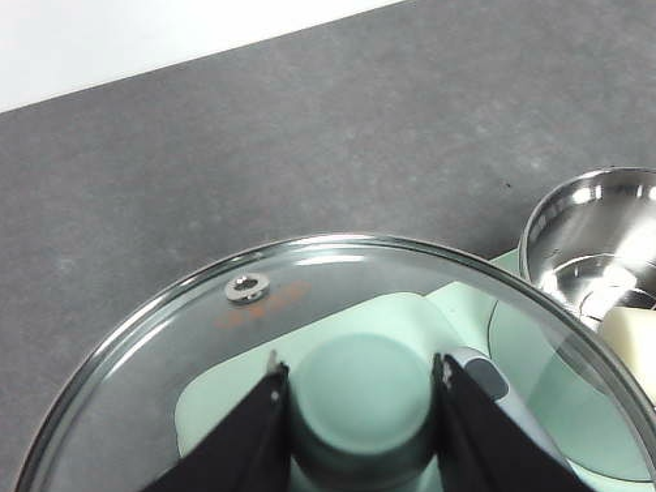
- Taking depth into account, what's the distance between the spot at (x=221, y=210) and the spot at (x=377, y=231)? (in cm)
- Somewhere around 13.2 cm.
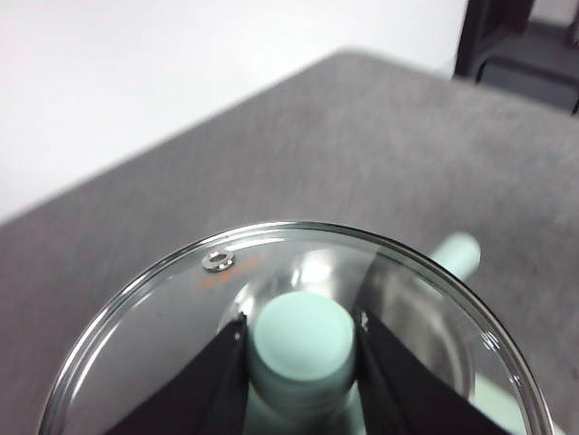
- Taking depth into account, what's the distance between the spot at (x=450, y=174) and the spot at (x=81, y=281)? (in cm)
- Somewhere around 48.3 cm.
